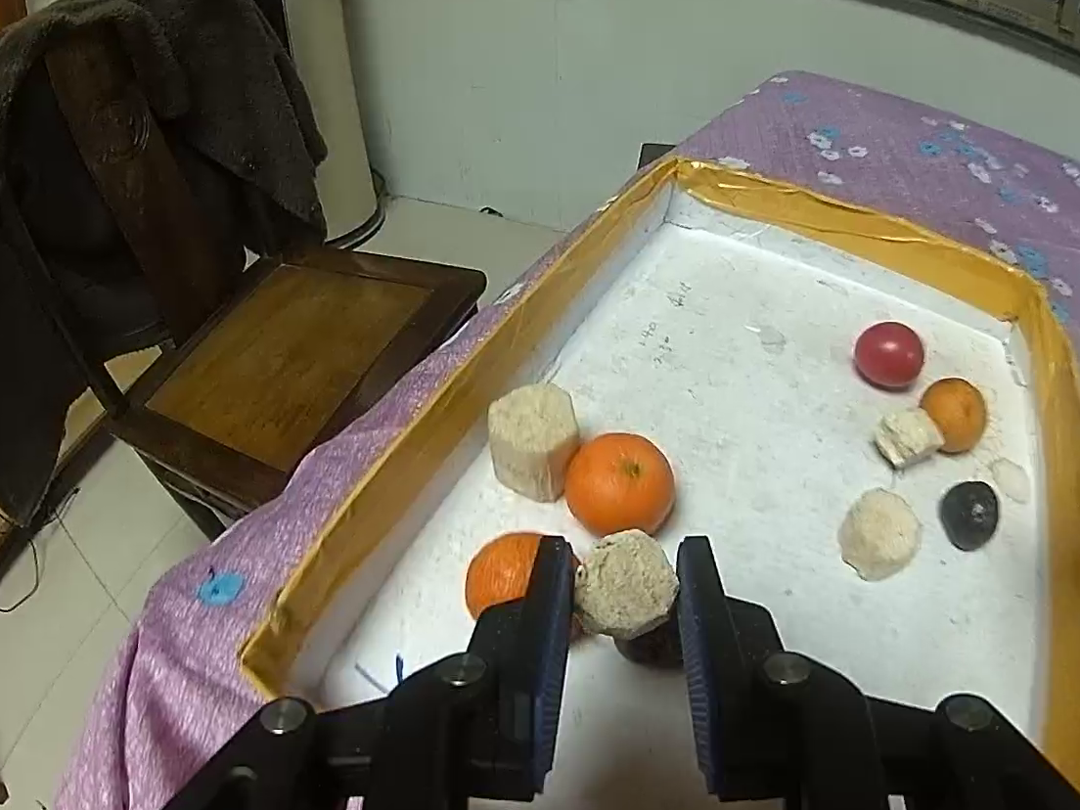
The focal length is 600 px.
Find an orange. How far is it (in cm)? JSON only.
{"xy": [616, 479], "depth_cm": 17.8}
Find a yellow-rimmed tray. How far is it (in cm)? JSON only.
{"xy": [703, 316], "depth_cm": 27.5}
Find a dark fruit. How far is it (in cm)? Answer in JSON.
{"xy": [969, 511], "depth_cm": 18.9}
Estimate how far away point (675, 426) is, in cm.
22.9
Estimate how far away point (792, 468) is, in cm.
21.9
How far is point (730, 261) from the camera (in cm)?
30.9
